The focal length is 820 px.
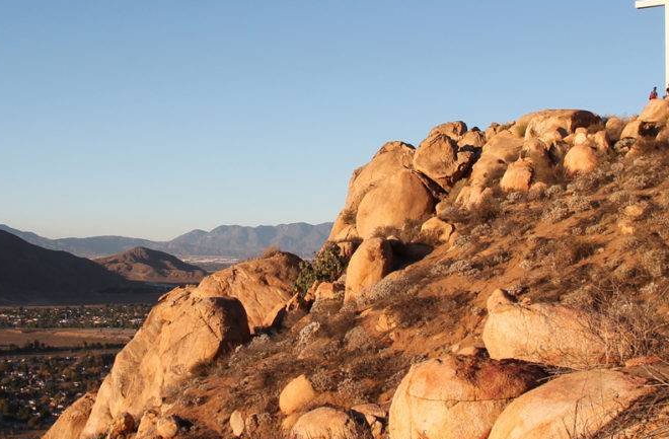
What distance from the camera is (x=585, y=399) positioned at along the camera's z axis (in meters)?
8.29

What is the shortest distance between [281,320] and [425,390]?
12755mm

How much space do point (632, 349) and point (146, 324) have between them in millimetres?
17148

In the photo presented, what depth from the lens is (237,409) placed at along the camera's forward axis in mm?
16089

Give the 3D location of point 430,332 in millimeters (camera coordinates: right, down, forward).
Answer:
(1842, 2184, 16459)

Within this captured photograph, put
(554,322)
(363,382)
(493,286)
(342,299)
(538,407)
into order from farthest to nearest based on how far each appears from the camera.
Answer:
1. (342,299)
2. (493,286)
3. (363,382)
4. (554,322)
5. (538,407)

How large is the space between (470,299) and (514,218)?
4.26m

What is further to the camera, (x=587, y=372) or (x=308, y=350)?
(x=308, y=350)

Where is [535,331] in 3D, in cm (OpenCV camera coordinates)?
(247, 137, 1056)

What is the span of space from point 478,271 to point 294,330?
194 inches

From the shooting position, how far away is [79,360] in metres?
66.0

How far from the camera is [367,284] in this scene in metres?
20.7

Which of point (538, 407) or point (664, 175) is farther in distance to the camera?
point (664, 175)

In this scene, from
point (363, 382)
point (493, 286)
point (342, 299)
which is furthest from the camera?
point (342, 299)

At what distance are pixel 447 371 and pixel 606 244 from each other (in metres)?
9.29

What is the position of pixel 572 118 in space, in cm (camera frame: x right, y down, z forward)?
(739, -319, 2638)

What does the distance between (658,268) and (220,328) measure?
35.3ft

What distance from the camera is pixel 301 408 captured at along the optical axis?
1484 centimetres

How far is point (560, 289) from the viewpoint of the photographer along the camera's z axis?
16147 mm

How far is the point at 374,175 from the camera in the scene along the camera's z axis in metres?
27.9

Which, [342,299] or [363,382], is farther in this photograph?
[342,299]

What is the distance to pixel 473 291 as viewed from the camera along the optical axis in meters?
17.7

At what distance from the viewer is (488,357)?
10.4 m
